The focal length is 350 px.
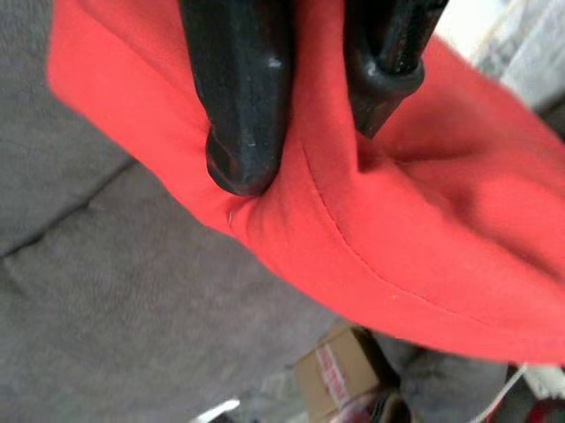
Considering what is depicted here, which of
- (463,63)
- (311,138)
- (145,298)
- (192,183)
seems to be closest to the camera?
(311,138)

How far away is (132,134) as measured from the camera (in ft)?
0.364

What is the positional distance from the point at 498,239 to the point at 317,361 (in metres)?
1.101

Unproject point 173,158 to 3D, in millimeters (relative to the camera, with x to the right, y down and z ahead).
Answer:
(-35, -16, 110)

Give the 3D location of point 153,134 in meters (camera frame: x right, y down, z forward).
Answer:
(-0.040, -0.023, 0.106)

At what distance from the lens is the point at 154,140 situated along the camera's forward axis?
10.8 centimetres

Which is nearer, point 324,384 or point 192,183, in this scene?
point 192,183

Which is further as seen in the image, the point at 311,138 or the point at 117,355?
the point at 117,355

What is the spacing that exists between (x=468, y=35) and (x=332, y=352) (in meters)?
0.898

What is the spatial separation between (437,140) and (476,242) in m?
0.052

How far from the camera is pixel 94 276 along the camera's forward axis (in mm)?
307

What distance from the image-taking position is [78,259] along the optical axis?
31.4 cm

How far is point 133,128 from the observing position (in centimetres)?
10.8

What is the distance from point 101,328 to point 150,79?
0.288 m

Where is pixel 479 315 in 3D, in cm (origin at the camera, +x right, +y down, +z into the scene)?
(4.0, 2.2, 7.2)

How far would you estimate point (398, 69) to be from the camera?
60mm

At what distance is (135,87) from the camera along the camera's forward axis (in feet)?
0.320

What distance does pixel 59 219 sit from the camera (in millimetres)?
336

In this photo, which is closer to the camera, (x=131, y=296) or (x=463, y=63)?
(x=463, y=63)

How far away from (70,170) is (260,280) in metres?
0.198

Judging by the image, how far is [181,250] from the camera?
0.978ft

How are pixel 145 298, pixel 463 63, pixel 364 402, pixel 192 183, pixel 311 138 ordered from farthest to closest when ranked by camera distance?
pixel 364 402
pixel 145 298
pixel 463 63
pixel 192 183
pixel 311 138
